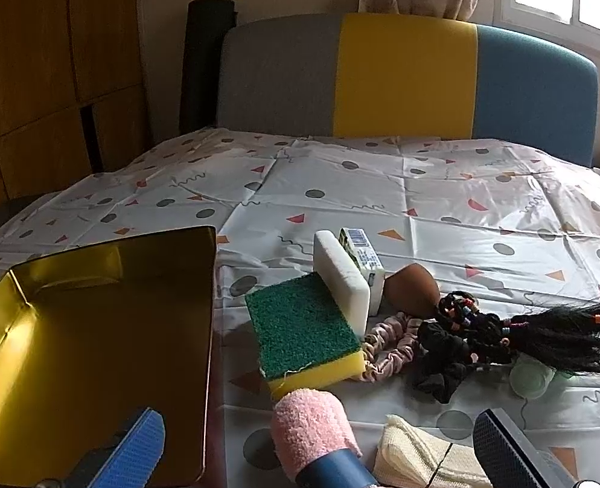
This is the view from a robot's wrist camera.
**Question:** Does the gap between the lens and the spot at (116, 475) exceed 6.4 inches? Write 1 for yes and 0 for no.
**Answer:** 0

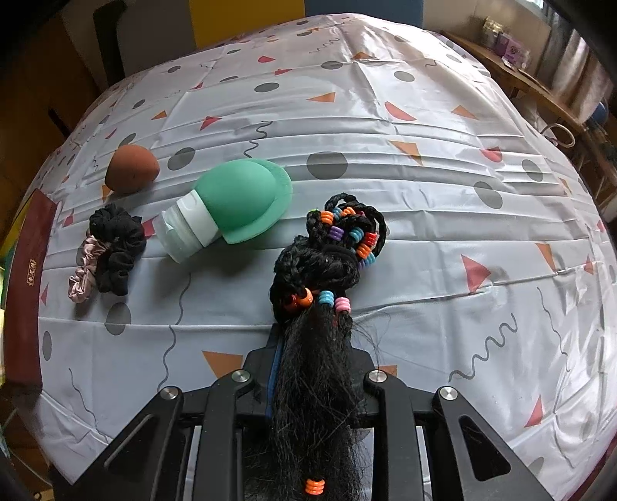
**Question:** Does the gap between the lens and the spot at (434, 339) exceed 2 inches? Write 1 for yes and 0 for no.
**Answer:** 1

